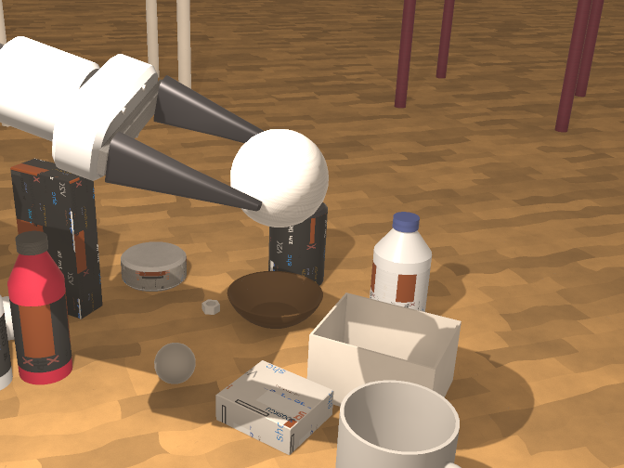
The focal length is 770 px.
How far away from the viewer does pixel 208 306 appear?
93.7 centimetres

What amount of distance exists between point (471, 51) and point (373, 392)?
2154mm

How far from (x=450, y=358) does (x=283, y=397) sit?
180 millimetres

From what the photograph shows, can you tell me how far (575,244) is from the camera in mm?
1184

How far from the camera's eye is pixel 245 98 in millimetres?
1900

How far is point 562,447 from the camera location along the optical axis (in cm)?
74.6

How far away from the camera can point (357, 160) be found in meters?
1.506

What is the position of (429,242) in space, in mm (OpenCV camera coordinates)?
(176, 13, 1165)

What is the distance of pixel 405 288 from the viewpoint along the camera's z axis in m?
0.884

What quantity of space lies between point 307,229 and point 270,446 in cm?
31.7

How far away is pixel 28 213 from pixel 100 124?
46.1cm

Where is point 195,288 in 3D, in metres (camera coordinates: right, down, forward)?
(-0.151, 0.071, 1.000)

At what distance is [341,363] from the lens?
0.766 metres

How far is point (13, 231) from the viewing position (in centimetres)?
113.2

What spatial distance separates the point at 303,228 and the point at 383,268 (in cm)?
13.0

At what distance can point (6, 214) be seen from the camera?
1186 millimetres

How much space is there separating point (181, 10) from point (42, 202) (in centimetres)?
88.9

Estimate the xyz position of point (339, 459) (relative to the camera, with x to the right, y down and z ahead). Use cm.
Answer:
(2.1, 17.4, 59.9)
